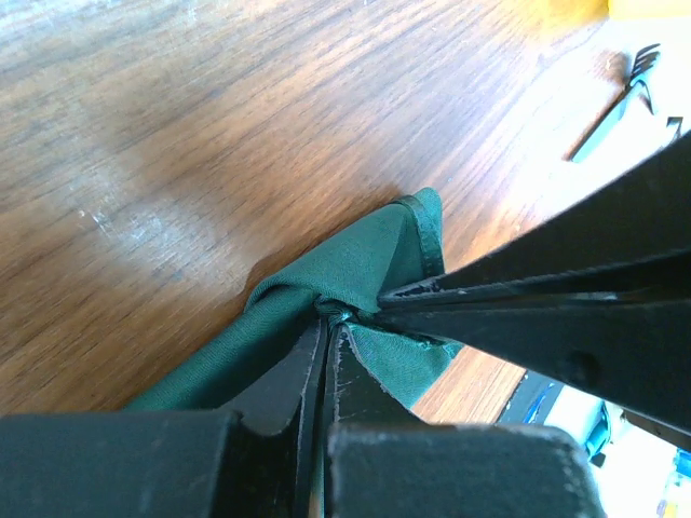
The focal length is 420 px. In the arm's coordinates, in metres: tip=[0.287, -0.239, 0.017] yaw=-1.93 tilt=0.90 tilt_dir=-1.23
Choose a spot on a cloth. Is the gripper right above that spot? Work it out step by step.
Cloth: pixel (390, 250)
Going straight down, the gripper lands at: (312, 323)
Offset right in the image ~ 0.023 m
Offset up in the image ~ 0.026 m
Image right, in the arm's axes = (cos(yaw), sin(yaw)) = (cos(-1.93), sin(-1.93)) = (-0.352, -0.936)
Image up, in the arm's axes = (-sin(yaw), cos(yaw)) = (0.936, -0.352)
Move = offset right * image right + offset up * image up = 0.023 * (-0.352, -0.936) + 0.026 * (0.936, -0.352) = (0.016, -0.031) m
New position = tip + move = (0.287, -0.239) + (0.016, -0.031) = (0.303, -0.270) m
Length of the move = sqrt(0.016**2 + (-0.031)**2) = 0.035 m
Lined up (within 0.02 m)? 0.035 >= 0.02, so no
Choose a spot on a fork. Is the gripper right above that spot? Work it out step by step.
Fork: pixel (646, 59)
Going straight down, the gripper lands at: (312, 323)
Offset right in the image ~ 0.368 m
Offset up in the image ~ 0.127 m
Image right, in the arm's axes = (cos(yaw), sin(yaw)) = (cos(-1.93), sin(-1.93)) = (-0.352, -0.936)
Image up, in the arm's axes = (-sin(yaw), cos(yaw)) = (0.936, -0.352)
Move = offset right * image right + offset up * image up = 0.368 * (-0.352, -0.936) + 0.127 * (0.936, -0.352) = (-0.011, -0.389) m
New position = tip + move = (0.287, -0.239) + (-0.011, -0.389) = (0.276, -0.628) m
Length of the move = sqrt((-0.011)**2 + (-0.389)**2) = 0.389 m
Lined up (within 0.02 m)? 0.389 >= 0.02, so no
